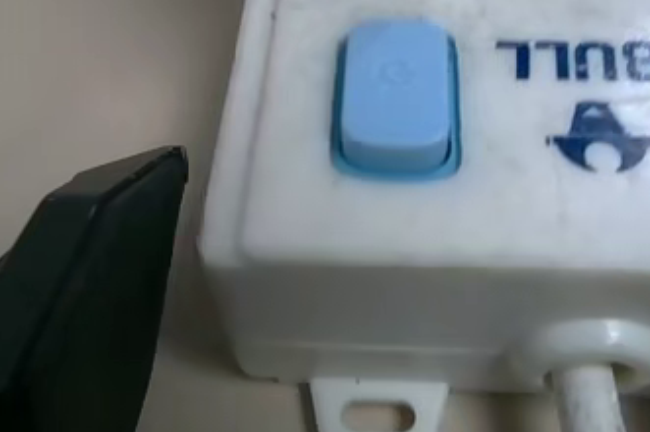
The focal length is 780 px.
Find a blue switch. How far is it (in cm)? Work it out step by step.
Position in the image: (397, 101)
Edges: (334, 100), (456, 100)
Span in pixels = 456 - 334 = 122 px
True span: about 1.3 cm
Depth = focal length * true span / span in pixels = 780 * 1.3 / 122 = 8.3 cm
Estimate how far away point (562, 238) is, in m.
0.072
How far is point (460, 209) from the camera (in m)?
0.074
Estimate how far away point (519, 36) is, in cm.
8.8
